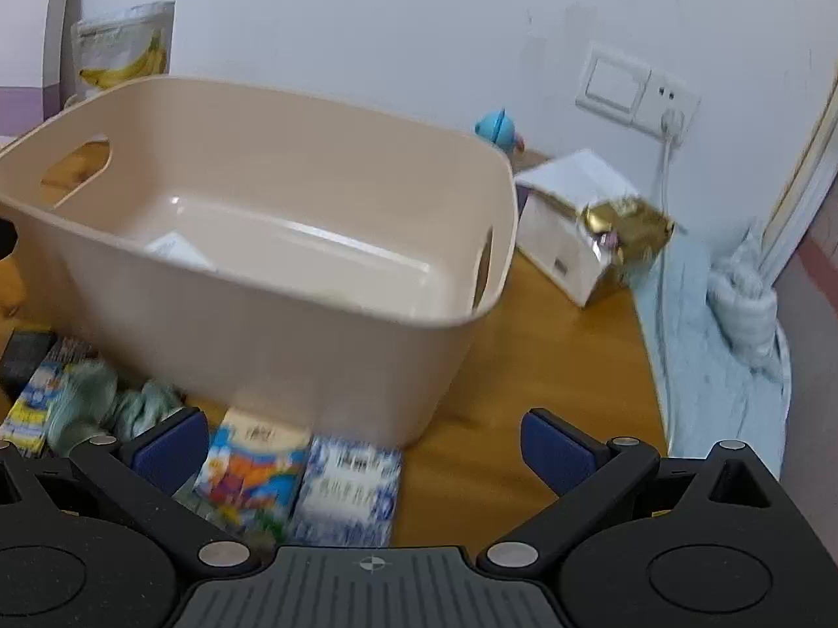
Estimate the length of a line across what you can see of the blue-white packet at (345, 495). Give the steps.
Physical size ≈ 4.7 cm
Edges: (300, 488), (397, 504)
Size in pixels = sqrt((397 - 300)^2 + (504 - 488)^2) = 98 px
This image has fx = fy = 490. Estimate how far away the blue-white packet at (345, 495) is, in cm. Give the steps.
Distance from the camera = focal length * physical size / size in pixels = 490 * 4.7 / 98 = 23.5 cm
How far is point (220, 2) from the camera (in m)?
0.584
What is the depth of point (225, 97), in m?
0.348
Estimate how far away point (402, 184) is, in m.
0.358
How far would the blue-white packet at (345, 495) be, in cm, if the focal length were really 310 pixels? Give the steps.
Distance from the camera = focal length * physical size / size in pixels = 310 * 4.7 / 98 = 14.9 cm
